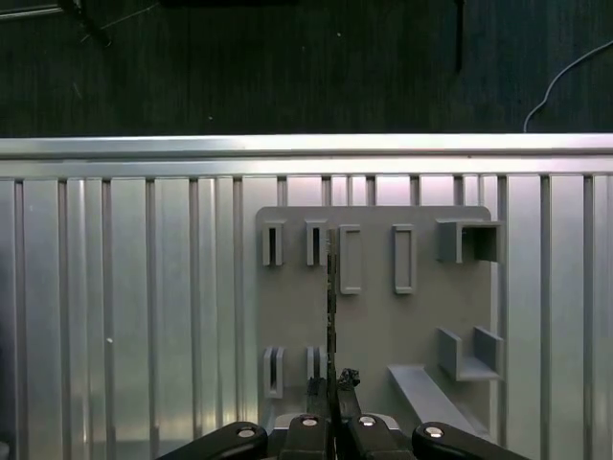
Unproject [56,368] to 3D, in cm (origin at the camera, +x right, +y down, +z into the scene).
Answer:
(-22.6, 12.1, 34.1)

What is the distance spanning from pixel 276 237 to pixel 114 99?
43.29 inches

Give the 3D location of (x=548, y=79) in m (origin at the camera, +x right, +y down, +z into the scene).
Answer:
(0.768, -0.493, 1.185)

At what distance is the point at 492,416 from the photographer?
0.344m

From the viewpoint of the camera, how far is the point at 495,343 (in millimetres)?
301

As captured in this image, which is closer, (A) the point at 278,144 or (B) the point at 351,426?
(B) the point at 351,426

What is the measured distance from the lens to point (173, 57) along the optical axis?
45.60 inches

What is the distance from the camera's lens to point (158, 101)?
1.156 m

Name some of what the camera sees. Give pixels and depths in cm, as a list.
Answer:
- plate (374,327): 33.5 cm

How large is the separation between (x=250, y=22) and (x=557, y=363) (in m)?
1.193

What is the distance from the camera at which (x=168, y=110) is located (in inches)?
45.48

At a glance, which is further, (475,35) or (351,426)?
(475,35)

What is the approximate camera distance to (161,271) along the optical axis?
34.0cm

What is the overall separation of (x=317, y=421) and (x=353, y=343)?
0.231m

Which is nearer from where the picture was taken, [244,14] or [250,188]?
[250,188]

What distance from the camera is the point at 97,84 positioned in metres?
1.158

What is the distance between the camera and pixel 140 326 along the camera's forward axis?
34.1 cm

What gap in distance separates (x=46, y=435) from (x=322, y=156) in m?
0.356
